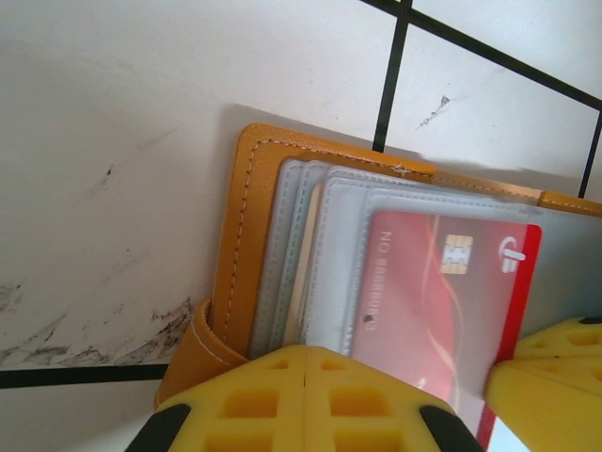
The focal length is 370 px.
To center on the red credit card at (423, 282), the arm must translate right.
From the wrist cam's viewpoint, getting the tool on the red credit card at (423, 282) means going up.
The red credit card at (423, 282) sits 10 centimeters from the camera.
